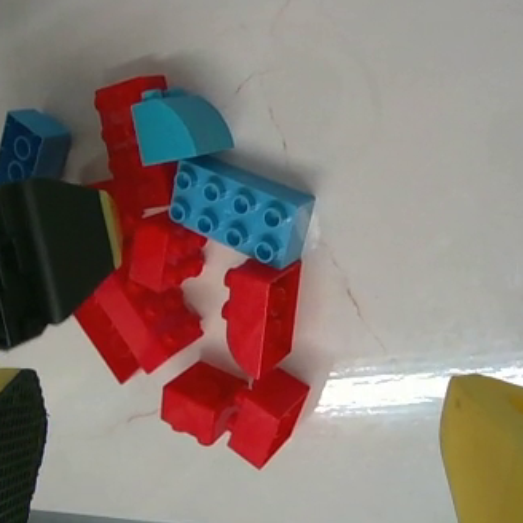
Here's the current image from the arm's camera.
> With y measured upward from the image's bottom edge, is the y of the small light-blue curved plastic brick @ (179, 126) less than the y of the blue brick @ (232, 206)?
no
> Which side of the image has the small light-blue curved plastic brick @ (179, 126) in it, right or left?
left
